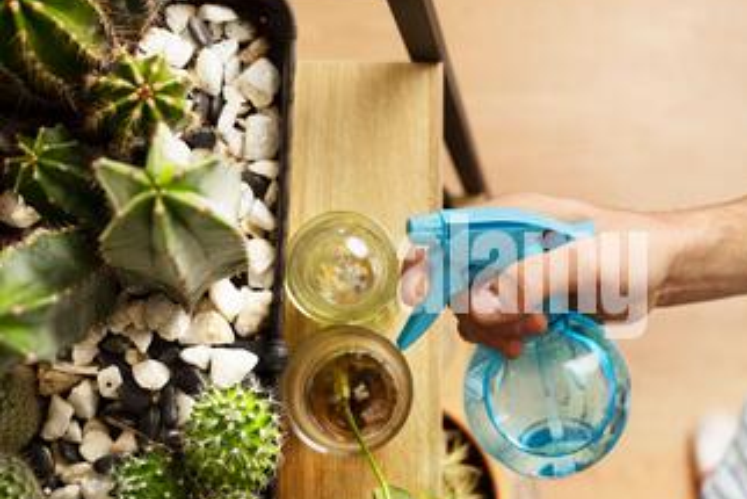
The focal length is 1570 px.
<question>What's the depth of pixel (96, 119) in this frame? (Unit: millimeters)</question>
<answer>Maybe 869 millimeters.</answer>
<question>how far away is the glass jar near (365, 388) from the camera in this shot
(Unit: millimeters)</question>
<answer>Its depth is about 980 millimeters.</answer>
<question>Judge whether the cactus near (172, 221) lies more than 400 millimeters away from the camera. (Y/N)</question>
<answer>Y</answer>
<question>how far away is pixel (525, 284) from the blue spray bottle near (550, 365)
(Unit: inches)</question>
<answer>Somewhere around 2 inches.</answer>
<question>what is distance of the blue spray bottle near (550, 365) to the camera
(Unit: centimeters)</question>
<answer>Roughly 96 centimeters from the viewpoint.</answer>
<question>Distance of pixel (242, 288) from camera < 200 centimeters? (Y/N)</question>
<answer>Y</answer>
